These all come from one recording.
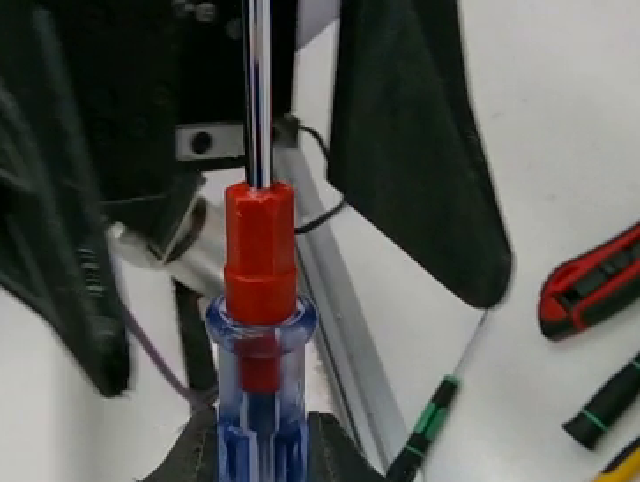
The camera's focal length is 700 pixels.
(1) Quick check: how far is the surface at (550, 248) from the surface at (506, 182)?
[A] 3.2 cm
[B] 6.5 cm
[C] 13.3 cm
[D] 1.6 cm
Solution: B
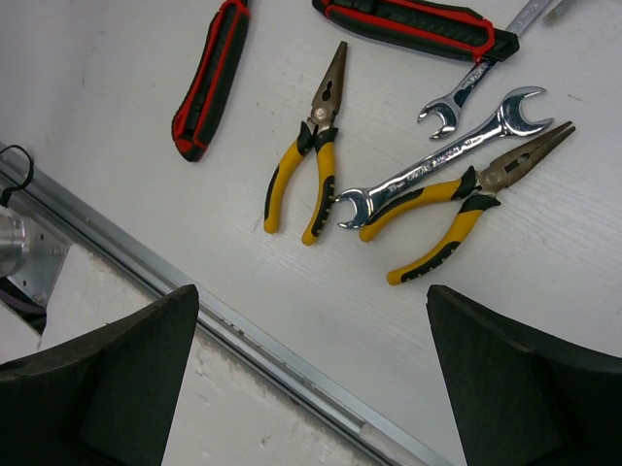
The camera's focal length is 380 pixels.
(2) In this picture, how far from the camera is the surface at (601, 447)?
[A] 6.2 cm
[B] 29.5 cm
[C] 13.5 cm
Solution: A
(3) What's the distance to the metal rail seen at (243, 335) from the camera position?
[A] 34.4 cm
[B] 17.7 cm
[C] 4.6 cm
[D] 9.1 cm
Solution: A
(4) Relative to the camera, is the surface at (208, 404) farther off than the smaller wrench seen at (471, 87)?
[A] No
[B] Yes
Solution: B
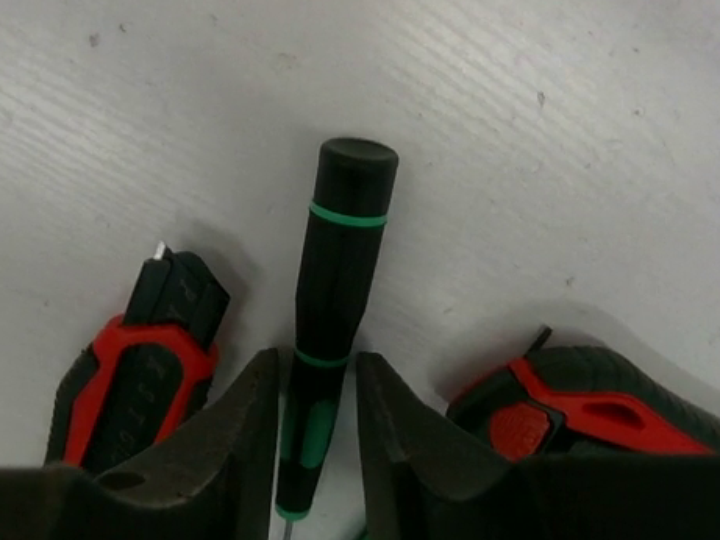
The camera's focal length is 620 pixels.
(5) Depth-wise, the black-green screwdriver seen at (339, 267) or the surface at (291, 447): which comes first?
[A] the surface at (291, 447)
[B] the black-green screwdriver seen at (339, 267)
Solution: B
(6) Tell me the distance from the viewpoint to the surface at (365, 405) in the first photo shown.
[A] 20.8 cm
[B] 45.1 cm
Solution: B
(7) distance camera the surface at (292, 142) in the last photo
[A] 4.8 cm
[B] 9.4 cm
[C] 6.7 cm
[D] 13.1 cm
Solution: D
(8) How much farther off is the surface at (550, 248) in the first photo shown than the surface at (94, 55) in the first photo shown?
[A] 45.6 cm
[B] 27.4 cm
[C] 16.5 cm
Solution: B
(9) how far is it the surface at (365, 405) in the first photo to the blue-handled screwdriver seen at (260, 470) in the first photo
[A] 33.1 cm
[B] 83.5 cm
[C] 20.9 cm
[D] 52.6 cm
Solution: A
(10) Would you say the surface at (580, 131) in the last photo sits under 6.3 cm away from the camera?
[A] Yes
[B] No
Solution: B
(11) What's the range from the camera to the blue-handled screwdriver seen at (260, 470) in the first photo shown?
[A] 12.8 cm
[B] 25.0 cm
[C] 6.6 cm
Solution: A
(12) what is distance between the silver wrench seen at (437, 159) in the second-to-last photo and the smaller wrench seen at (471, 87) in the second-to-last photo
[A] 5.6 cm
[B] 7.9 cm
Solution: A
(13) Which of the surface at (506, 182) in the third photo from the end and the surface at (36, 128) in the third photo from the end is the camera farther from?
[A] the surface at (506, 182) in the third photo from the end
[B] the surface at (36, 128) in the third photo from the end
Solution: A
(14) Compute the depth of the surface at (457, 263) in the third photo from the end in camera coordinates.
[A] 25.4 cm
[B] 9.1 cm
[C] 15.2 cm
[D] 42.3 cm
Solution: C
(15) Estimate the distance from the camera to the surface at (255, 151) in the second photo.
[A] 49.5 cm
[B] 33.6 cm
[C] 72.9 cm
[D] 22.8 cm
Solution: B
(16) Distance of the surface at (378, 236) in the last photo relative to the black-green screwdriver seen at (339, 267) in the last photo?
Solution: 1.1 cm
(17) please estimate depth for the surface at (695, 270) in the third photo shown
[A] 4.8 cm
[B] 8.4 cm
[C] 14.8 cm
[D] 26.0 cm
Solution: C
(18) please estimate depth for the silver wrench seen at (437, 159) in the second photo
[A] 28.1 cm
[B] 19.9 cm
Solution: A
